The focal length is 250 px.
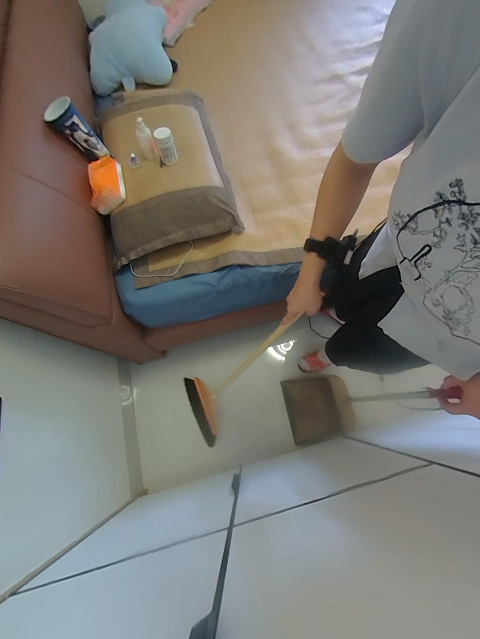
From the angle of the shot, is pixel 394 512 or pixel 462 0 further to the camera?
pixel 394 512

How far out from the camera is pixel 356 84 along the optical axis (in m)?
1.14

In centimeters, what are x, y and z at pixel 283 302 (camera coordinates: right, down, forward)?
(18.4, -7.1, 105.7)

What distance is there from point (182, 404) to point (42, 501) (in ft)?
1.91

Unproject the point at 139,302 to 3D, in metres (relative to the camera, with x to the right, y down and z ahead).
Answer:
(-0.316, -0.055, 0.784)

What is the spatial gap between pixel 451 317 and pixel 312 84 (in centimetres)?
134.7

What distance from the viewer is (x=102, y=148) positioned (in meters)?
0.80

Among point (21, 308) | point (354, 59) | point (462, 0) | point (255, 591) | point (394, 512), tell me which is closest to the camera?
point (462, 0)

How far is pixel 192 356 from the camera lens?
128.9 centimetres

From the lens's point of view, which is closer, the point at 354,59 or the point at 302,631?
the point at 302,631

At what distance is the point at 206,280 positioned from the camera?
79.8cm

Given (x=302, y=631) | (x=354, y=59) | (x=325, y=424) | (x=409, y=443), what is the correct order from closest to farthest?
(x=302, y=631), (x=409, y=443), (x=325, y=424), (x=354, y=59)

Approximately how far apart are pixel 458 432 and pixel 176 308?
2.778 ft

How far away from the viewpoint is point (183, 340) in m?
1.09

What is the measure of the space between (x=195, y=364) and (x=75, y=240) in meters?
0.74

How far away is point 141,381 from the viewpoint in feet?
3.78

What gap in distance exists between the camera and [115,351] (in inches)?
39.25

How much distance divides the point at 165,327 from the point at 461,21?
0.94 metres

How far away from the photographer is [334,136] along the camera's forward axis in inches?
40.66

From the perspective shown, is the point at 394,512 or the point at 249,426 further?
the point at 249,426

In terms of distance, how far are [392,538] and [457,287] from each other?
1.125ft

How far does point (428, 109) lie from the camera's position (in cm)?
20.6

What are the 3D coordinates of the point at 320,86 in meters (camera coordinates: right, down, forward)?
(0.358, -1.043, 1.121)
